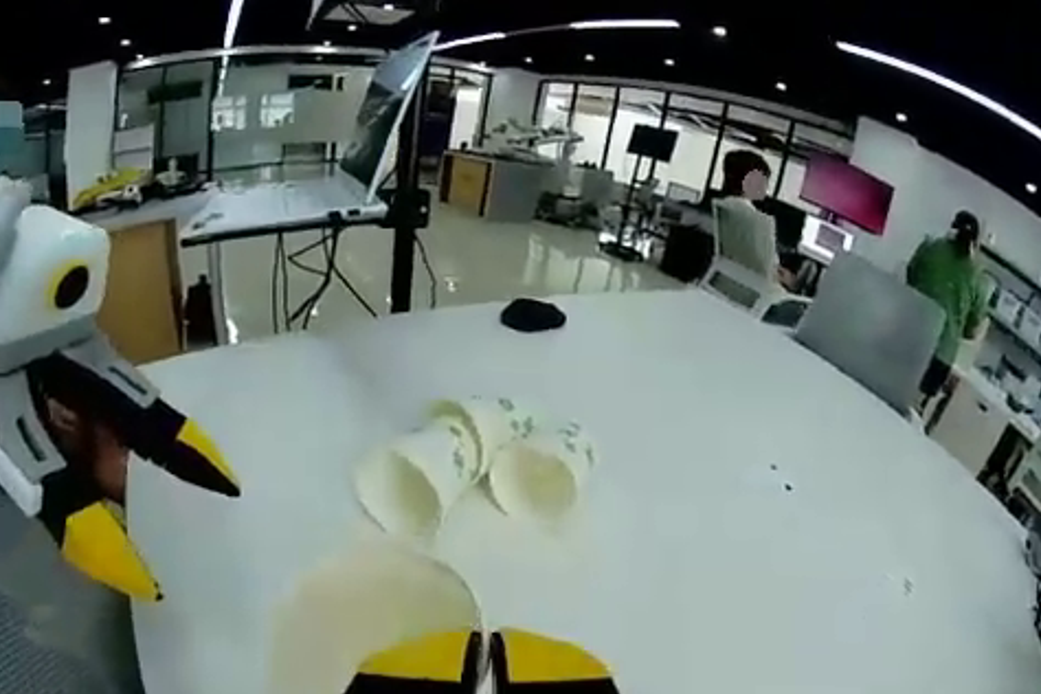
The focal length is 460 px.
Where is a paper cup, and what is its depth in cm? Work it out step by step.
Location: (539, 473)
Edge pixels: (497, 499), (594, 451)
Span in pixels = sqrt((594 - 497)^2 + (499 - 451)^2) = 108 px
Physical span: about 8.3 cm
Distance from the camera = focal length * physical span / span in pixels = 460 * 8.3 / 108 = 35.4 cm
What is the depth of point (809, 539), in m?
0.37
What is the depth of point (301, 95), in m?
4.84
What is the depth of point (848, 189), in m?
1.88
